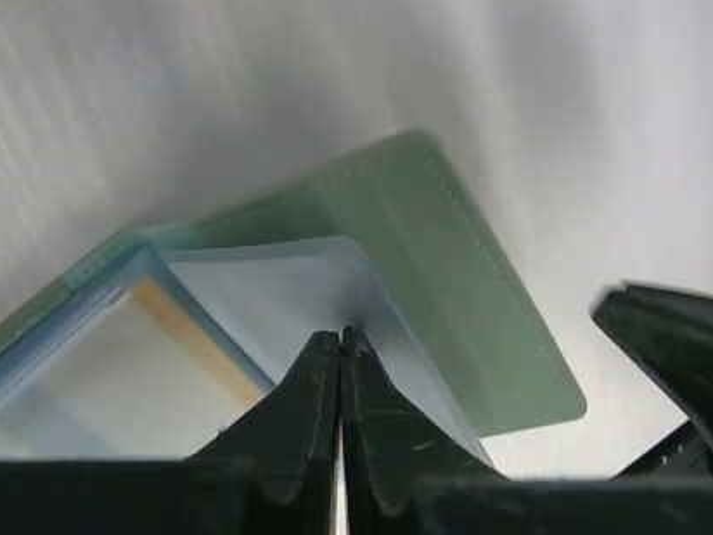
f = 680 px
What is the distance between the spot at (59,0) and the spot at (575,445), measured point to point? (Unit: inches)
9.5
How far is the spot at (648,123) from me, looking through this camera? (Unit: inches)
9.5
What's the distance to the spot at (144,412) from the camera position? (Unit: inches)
7.1
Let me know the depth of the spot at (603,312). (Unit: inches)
5.3
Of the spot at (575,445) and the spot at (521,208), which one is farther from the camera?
spot at (575,445)
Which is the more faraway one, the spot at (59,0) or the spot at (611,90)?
spot at (611,90)
